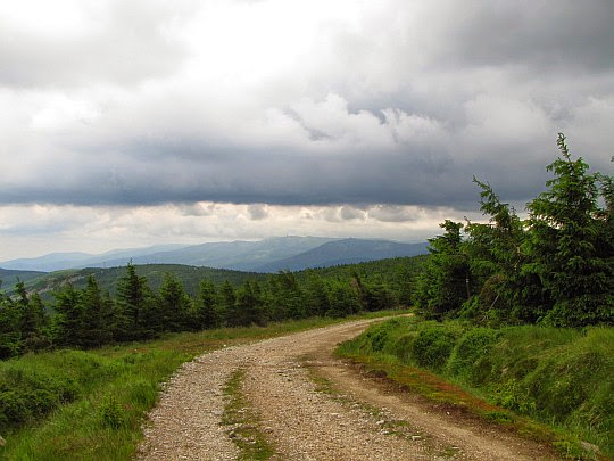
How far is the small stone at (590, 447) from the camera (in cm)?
807.8
